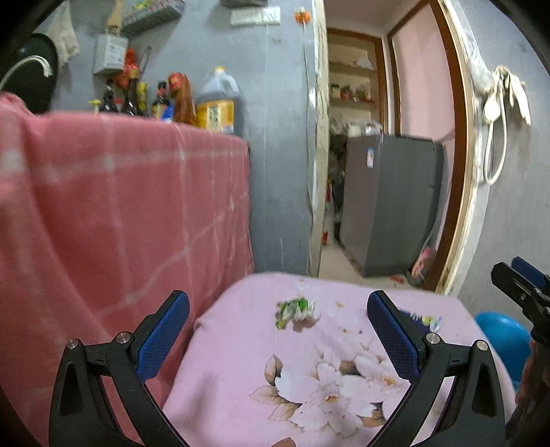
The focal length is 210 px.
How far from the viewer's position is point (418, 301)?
0.298 m

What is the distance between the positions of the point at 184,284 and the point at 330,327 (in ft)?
0.604

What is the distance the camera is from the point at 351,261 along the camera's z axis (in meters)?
1.337

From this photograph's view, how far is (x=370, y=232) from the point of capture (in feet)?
3.552

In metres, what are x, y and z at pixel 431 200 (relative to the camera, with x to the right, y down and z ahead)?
(0.915, -0.184, 0.992)

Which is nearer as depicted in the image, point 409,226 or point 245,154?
point 245,154

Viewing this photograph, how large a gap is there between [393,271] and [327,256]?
482 mm

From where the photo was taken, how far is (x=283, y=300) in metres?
0.274

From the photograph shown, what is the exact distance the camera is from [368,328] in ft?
0.816

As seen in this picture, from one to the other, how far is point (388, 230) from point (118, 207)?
3.954ft

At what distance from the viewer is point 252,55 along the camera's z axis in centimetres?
49.5

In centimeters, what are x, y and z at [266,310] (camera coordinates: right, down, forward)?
(-1.2, 9.9, 25.4)

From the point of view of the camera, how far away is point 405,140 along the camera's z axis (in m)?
0.882

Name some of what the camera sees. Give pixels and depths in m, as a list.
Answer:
- crumpled green-and-white wrapper (295, 308): 0.229 m

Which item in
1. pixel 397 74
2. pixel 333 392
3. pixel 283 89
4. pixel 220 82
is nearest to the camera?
pixel 333 392

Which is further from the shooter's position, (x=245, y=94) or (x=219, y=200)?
(x=245, y=94)

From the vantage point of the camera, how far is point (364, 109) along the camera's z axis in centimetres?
165.4

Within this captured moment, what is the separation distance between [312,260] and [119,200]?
682mm
